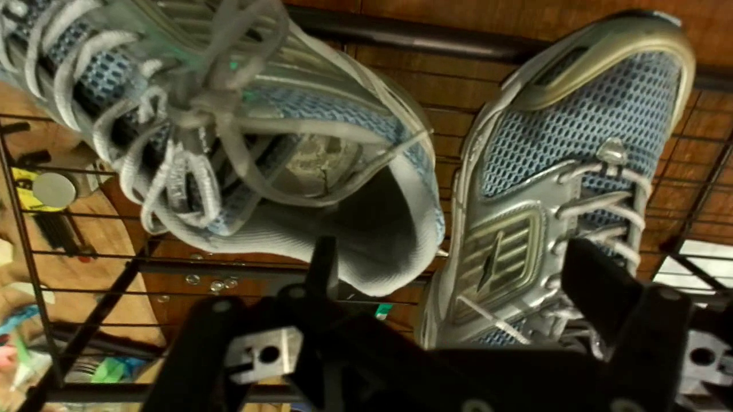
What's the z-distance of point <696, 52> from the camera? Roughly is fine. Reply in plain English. Around 570 mm.
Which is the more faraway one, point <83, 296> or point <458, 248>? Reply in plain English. Point <83, 296>, it's more distant.
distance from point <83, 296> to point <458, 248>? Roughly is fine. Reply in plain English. It's about 624 mm.
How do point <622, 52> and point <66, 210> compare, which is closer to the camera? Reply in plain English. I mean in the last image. Looks like point <622, 52>.
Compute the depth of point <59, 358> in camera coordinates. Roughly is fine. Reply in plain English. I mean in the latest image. About 336 mm from the camera.
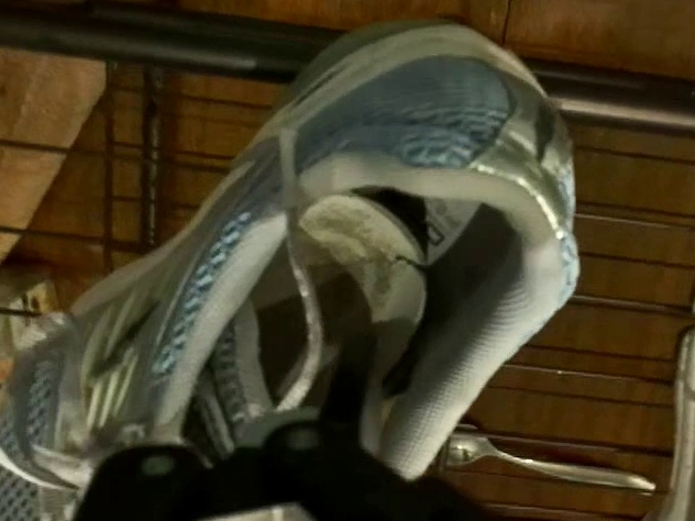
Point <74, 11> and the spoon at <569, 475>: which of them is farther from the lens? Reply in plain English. The spoon at <569, 475>.
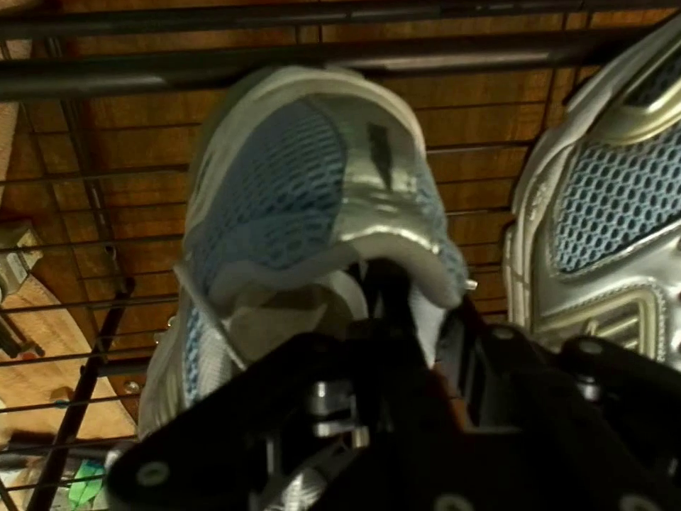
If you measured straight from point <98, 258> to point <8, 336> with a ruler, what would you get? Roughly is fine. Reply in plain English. I'd say 148 mm.
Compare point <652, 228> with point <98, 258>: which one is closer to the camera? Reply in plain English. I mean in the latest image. It's point <652, 228>.
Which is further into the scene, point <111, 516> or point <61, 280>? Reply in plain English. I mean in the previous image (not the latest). It would be point <61, 280>.
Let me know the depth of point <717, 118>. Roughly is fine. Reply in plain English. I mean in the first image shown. Roughly 611 mm.
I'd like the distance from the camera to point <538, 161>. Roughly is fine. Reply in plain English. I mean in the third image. Estimated at 210 mm.
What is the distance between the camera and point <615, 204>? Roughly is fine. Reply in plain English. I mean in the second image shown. Estimated at 580 mm.
